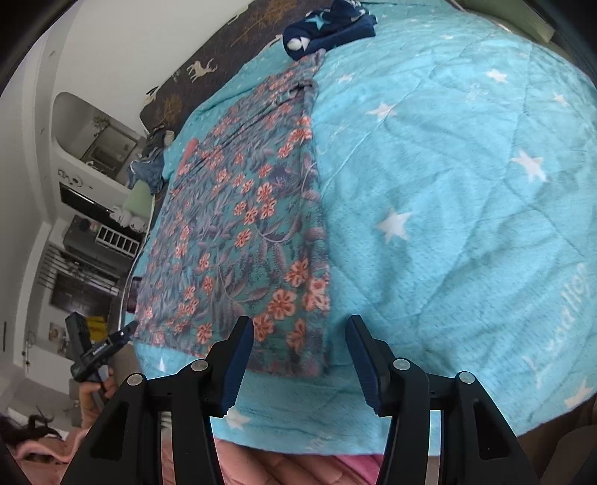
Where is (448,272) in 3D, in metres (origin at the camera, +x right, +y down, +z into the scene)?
(0.072, 0.006, 0.095)

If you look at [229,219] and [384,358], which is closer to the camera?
[384,358]

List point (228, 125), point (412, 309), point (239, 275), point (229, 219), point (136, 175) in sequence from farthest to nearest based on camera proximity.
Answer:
point (136, 175) > point (228, 125) > point (229, 219) > point (239, 275) > point (412, 309)

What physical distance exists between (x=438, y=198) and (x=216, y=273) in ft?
0.591

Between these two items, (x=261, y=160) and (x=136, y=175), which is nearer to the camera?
(x=261, y=160)

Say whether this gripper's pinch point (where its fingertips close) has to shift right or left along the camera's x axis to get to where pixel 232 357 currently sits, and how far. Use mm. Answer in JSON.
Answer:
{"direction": "left", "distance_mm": 28}

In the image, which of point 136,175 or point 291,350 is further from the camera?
point 136,175

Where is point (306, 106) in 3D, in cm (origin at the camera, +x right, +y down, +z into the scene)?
(0.6, -16.7, 20.8)

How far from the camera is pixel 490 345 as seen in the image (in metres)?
0.070

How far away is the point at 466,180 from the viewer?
0.336ft

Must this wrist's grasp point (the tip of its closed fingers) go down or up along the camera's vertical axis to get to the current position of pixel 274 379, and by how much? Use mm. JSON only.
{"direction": "down", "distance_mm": 41}

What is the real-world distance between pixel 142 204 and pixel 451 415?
1.637 m

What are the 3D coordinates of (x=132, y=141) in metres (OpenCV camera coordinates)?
(-2.761, -1.977, 2.657)

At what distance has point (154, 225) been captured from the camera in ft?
3.766

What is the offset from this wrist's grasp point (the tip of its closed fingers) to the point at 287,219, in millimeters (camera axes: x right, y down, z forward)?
(-10, -66, 33)

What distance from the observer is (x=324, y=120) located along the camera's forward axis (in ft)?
0.634

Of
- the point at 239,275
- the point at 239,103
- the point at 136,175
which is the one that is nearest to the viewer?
the point at 239,275

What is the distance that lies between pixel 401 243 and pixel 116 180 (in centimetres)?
406.5

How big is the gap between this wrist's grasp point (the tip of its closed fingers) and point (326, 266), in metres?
0.036

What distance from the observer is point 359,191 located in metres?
0.140

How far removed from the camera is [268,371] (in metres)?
0.129

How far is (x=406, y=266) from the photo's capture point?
4.27 inches

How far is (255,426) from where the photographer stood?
0.134 m

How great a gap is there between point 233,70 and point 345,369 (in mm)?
1311

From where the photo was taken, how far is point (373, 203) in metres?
0.132

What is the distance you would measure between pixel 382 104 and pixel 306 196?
11.5 cm

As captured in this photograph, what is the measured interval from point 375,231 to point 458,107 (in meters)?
0.130
